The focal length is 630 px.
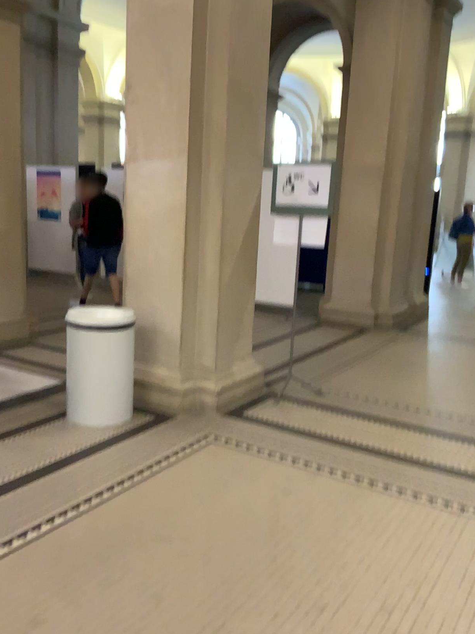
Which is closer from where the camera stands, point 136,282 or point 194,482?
point 194,482

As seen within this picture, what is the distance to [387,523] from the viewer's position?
3043mm

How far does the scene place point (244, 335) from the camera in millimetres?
4841

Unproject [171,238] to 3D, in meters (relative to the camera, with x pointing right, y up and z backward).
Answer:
(-0.47, 0.55, -4.39)

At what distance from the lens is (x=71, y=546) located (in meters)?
2.67

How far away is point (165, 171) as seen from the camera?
14.2ft

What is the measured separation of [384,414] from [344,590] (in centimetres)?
230

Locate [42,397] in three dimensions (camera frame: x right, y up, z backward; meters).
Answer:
(-1.45, -0.60, -4.64)

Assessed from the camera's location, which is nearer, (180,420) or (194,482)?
(194,482)

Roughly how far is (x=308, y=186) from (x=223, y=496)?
257 cm

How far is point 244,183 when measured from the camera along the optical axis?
448 centimetres

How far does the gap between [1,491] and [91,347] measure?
3.68ft

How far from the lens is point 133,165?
448 centimetres

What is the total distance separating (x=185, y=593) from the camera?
7.90 ft

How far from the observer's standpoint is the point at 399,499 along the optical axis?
10.8 feet

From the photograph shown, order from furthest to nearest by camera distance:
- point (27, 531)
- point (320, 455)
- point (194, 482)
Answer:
point (320, 455) > point (194, 482) > point (27, 531)

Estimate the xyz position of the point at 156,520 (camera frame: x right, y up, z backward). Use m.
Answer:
(-0.38, -0.96, -2.94)

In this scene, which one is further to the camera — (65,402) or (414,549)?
(65,402)

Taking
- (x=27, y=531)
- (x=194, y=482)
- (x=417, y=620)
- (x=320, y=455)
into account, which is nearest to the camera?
(x=417, y=620)

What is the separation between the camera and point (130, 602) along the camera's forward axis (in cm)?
233

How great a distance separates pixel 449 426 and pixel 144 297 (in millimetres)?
2364

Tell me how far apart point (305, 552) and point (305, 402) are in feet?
6.99

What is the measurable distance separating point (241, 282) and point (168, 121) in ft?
4.10
